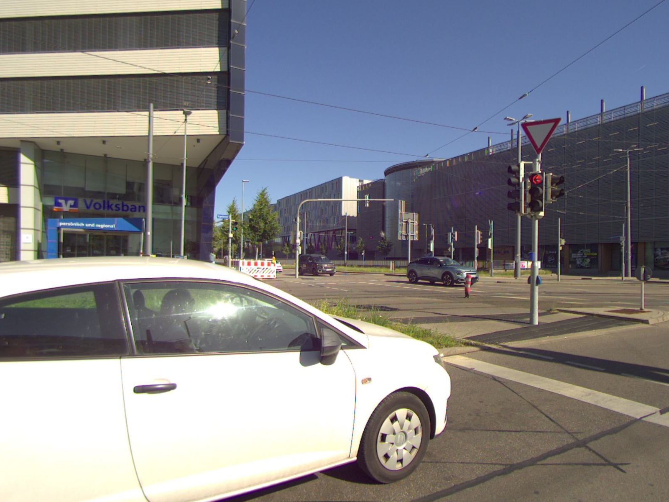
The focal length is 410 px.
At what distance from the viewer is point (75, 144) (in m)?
28.3

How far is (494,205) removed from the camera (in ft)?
260

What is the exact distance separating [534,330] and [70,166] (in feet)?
107

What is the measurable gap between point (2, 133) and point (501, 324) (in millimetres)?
31188

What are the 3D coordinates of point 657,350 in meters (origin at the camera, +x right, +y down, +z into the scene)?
(5.11, 1.52, 6.49)

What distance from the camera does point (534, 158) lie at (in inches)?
358

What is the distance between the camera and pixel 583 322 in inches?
347

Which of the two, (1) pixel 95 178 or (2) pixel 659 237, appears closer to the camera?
(1) pixel 95 178

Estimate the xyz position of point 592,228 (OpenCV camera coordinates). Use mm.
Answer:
(39275, -3342, 62676)

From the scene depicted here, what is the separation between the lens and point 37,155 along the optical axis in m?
28.8

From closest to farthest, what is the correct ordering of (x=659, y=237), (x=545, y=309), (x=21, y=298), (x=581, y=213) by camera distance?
1. (x=21, y=298)
2. (x=545, y=309)
3. (x=659, y=237)
4. (x=581, y=213)

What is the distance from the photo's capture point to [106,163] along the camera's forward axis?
31.0 m

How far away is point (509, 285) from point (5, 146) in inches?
1308

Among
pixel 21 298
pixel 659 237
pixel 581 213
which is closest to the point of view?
pixel 21 298

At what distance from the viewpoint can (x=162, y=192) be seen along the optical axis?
3668 centimetres

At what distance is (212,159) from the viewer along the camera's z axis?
105 ft

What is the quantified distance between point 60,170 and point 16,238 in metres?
5.50

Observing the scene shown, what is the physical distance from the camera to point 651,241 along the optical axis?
5610cm

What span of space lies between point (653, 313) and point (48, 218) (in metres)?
31.7

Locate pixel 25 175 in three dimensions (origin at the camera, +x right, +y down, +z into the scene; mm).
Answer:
(-20100, -4736, 26871)

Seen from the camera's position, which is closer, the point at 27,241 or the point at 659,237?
the point at 27,241

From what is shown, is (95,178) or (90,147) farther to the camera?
(95,178)

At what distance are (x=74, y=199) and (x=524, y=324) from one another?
31.5 m
